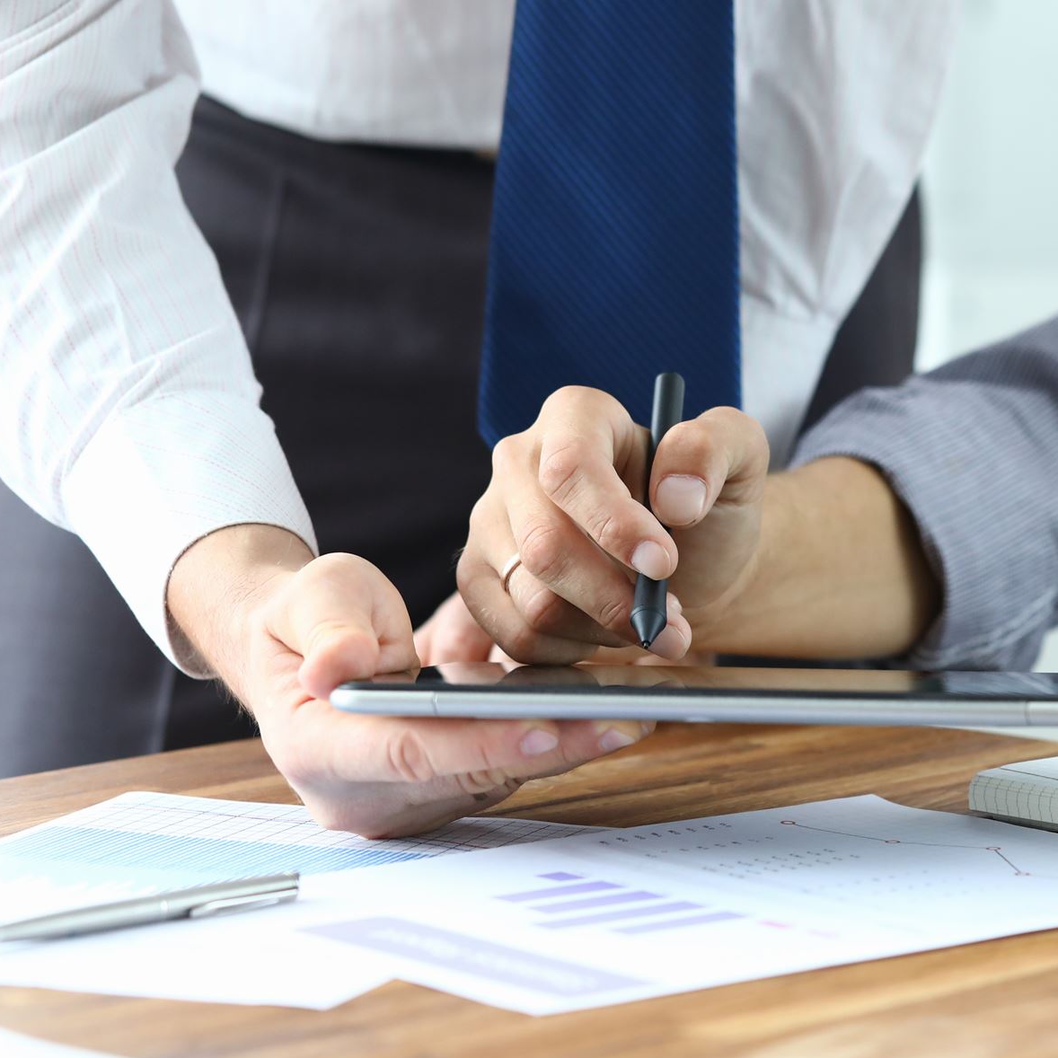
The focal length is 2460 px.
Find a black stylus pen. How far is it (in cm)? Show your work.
Position in the image: (647, 586)
Edges: (647, 648), (670, 370)
Apparent size = √((670 - 647)² + (648 - 370)²) = 279 px
True size ≈ 7.8 cm
Depth = focal length · true size / apparent size = 2460 · 7.8 / 279 = 68.8 cm
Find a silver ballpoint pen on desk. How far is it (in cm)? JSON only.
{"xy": [151, 908], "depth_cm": 59.7}
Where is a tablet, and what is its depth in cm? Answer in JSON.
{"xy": [763, 695], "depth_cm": 60.0}
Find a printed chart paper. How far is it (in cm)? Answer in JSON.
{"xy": [743, 902], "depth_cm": 60.3}
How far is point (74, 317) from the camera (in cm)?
80.7
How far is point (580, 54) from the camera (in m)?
0.862
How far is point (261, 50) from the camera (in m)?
0.985
